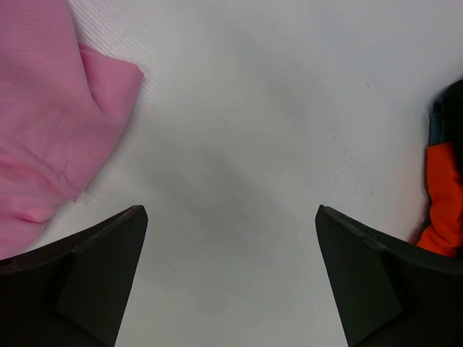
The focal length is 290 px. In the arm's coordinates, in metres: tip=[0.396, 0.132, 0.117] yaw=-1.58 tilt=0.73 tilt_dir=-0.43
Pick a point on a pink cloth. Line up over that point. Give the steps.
Pink cloth: at (68, 97)
Where the gripper would land: (187, 172)
Offset right in the image: about -0.084 m
Offset up in the image: about 0.063 m
Image right, in the arm's axes = (cos(yaw), sin(yaw)) = (cos(-1.58), sin(-1.58)) = (-0.009, -1.000)
Image up, in the arm's axes = (-sin(yaw), cos(yaw)) = (1.000, -0.009)
Move = offset right * image right + offset up * image up = -0.084 * (-0.009, -1.000) + 0.063 * (1.000, -0.009) = (0.064, 0.083) m
Goal = tip + move = (0.396, 0.132) + (0.064, 0.083) = (0.460, 0.215) m
Distance to move = sqrt(0.064^2 + 0.083^2) = 0.105 m
Lined up already (within 0.02 m)? 0.105 >= 0.02, so no
